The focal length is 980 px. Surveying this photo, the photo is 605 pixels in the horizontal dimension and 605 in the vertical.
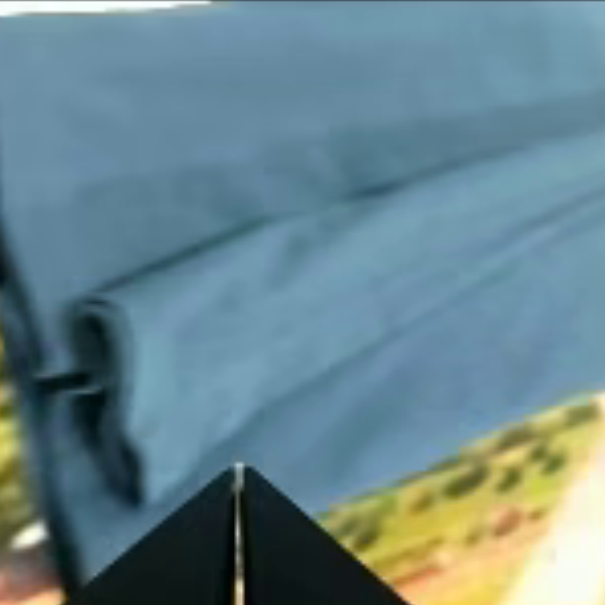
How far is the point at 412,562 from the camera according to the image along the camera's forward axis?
0.406 metres

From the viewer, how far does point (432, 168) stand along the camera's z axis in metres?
0.341

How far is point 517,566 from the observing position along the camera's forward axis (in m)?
0.448

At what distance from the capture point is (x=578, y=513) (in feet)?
1.538

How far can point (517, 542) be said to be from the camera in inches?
17.54

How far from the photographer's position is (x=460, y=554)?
423 mm

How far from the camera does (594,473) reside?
47.2cm

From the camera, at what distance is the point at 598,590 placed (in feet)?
1.596
